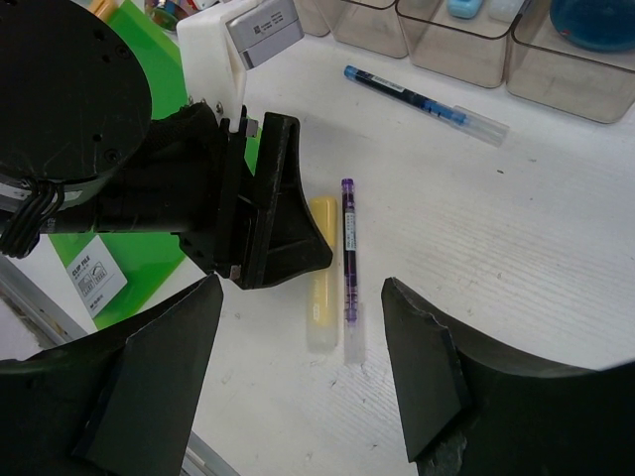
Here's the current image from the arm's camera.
### I need the approach-axis distance from the fingertips to the highlighter at 322,282.
About 8.6 cm.

### Does the TCP fall short of the blue pen at 474,124 after 40 cm along its heading?
no

### Relative to my fingertips, how far to the side is the highlighter at 322,282?
Something like 1.0 cm right.

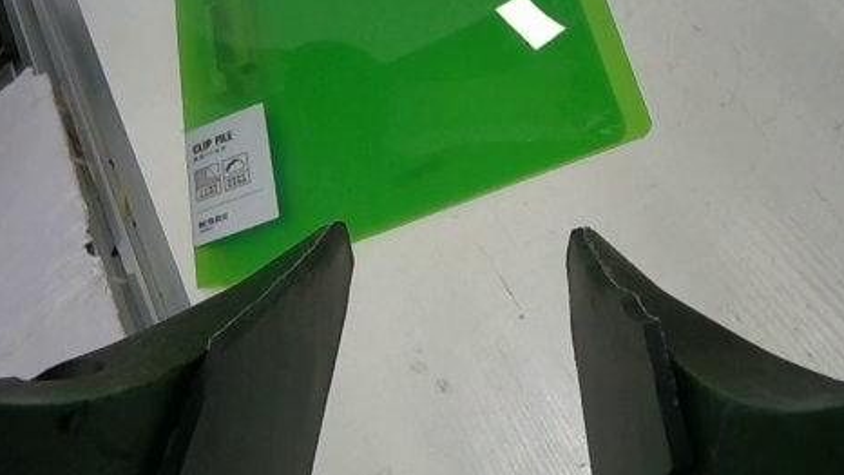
### I need the approach-axis distance from the fingertips to the white label at 230,169.
About 16.3 cm.

### Relative to my fingertips, how far to the side is the white label at 230,169?
Something like 13.6 cm left.

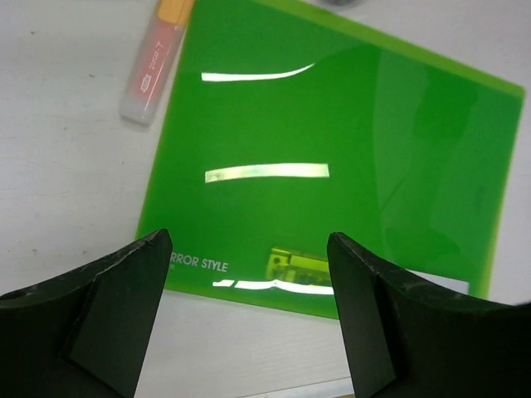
### I need the approach-axis distance from the fingertips to the highlighter at 159,46.
About 15.4 cm.

### Relative to my fingertips, how far to the side is the highlighter at 159,46?
Something like 6.8 cm left.

